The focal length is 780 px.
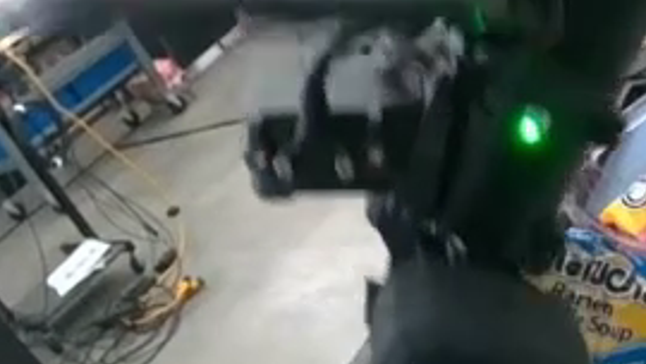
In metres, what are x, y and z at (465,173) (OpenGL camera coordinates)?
(0.045, 0.002, -0.245)

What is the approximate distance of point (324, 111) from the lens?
24.1 centimetres

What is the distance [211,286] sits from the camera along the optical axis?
2899 mm

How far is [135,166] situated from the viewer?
15.259 feet

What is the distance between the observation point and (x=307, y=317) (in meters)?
2.395

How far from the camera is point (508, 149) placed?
0.781 feet

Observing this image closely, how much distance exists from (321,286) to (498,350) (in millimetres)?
2343

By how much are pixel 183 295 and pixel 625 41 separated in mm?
2790

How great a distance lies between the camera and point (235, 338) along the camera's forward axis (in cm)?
249.1

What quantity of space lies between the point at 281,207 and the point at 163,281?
1.850 ft

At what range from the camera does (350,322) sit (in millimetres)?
2243

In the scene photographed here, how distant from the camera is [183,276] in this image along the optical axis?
306.3 centimetres

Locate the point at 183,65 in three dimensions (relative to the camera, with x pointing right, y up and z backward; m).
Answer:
(-0.969, 0.788, -5.558)

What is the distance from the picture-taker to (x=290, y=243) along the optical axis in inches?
114.40

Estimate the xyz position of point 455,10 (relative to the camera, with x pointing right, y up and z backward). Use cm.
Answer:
(3.4, 4.3, -20.4)

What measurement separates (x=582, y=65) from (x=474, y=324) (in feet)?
0.275

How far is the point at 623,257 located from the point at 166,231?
10.688 ft
